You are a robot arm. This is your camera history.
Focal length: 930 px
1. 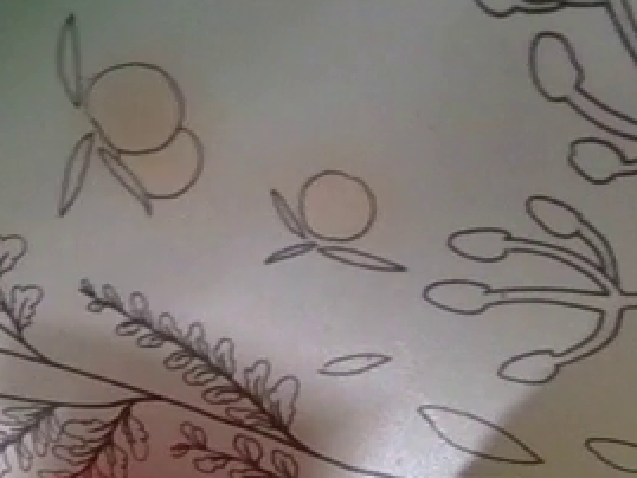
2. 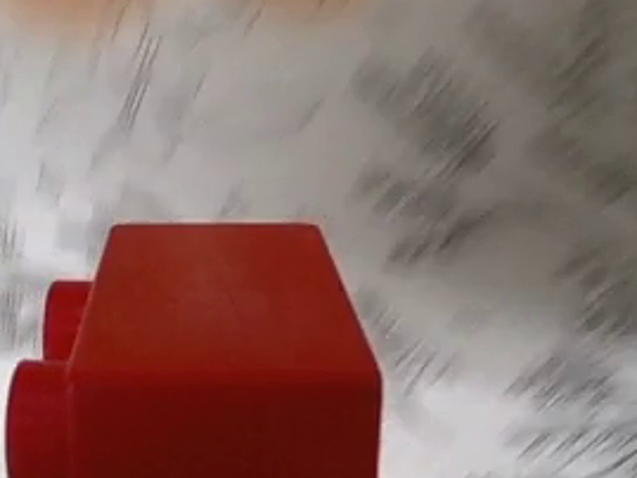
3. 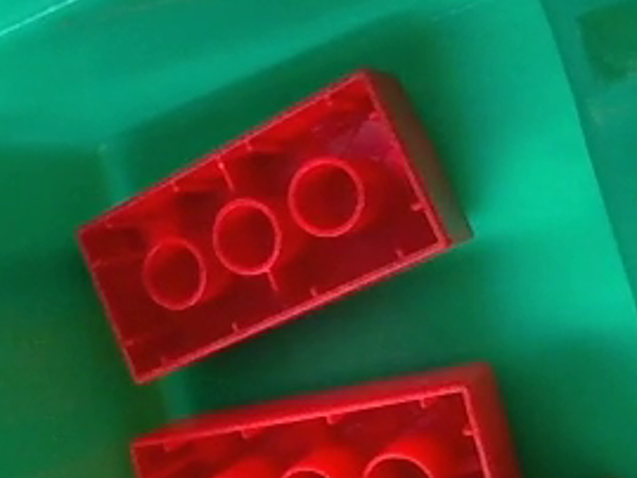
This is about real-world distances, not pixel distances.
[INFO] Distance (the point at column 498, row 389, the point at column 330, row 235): 4 centimeters
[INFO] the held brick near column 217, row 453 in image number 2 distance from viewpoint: 6 centimeters
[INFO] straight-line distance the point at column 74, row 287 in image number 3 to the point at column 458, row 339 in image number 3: 7 centimeters
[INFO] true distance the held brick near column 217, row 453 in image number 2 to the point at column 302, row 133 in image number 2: 10 centimeters
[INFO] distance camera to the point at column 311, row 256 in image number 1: 9 centimeters
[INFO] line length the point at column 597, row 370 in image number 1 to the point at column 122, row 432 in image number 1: 5 centimeters
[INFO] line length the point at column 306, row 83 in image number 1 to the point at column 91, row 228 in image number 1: 3 centimeters
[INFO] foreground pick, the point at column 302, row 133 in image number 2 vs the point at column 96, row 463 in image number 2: the point at column 96, row 463 in image number 2
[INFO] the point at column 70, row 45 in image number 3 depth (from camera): 12 centimeters
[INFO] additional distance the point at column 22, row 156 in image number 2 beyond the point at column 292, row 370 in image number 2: 10 centimeters
